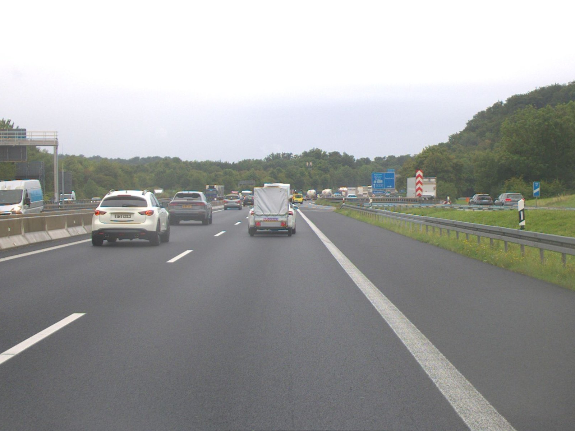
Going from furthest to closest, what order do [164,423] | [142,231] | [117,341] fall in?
[142,231]
[117,341]
[164,423]

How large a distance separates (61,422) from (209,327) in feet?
19.7

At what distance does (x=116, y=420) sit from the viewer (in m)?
8.34

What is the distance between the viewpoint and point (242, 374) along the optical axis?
1051 centimetres

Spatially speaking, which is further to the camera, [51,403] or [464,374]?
[464,374]

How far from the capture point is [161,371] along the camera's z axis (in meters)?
10.6

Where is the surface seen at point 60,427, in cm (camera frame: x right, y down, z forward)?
(-148, 138, 808)

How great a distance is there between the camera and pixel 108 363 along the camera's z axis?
36.5 feet

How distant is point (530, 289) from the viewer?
19630mm

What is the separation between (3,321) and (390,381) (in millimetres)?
6113

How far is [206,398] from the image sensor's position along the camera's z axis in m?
9.15

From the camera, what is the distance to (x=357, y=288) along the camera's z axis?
19.6 meters

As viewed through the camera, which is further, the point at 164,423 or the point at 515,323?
the point at 515,323

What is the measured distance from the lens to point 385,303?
55.9 feet

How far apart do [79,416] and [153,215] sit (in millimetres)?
26653

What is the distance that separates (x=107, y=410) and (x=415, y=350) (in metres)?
3.91

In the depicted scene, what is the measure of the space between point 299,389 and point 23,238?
2548 cm

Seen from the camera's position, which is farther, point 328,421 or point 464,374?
point 464,374

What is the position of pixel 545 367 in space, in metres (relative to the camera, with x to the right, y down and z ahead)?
(2.29, 1.34, 10.92)

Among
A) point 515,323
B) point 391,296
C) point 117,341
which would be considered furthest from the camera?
point 391,296

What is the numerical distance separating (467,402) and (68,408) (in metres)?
2.89

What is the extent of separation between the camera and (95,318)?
14978 millimetres

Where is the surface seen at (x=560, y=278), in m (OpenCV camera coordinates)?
(4.83, 1.11, 21.68)
